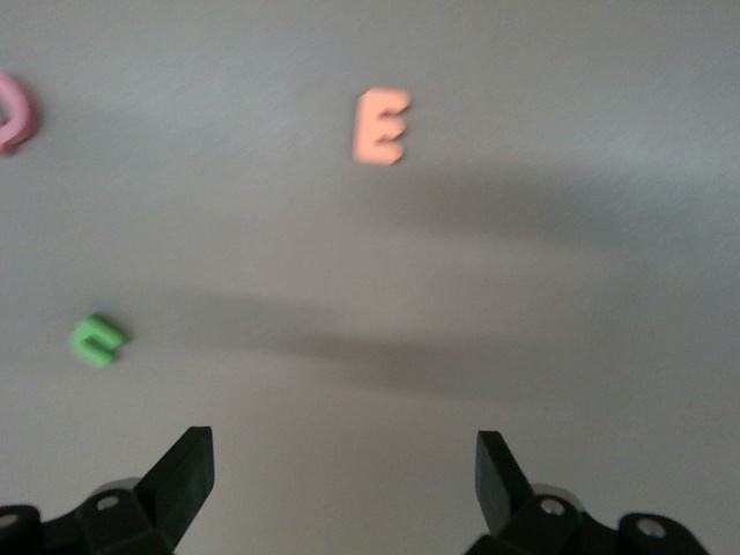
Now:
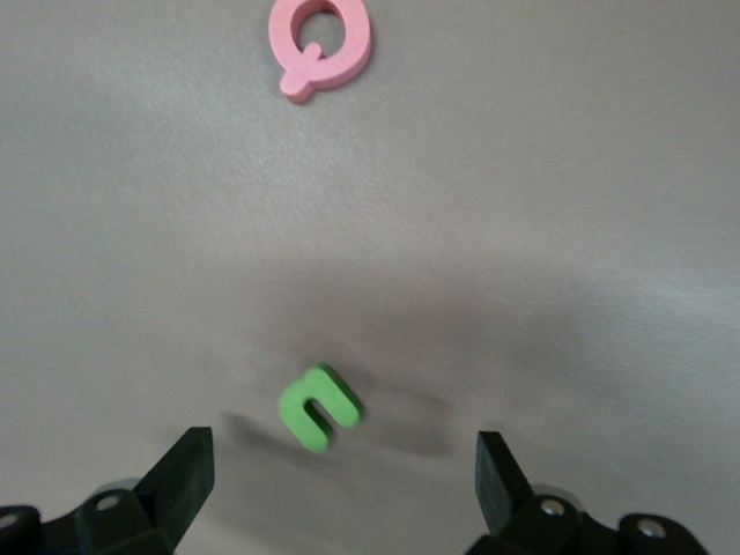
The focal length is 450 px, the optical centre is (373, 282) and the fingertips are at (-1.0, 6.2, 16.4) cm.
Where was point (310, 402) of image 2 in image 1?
[93, 338]
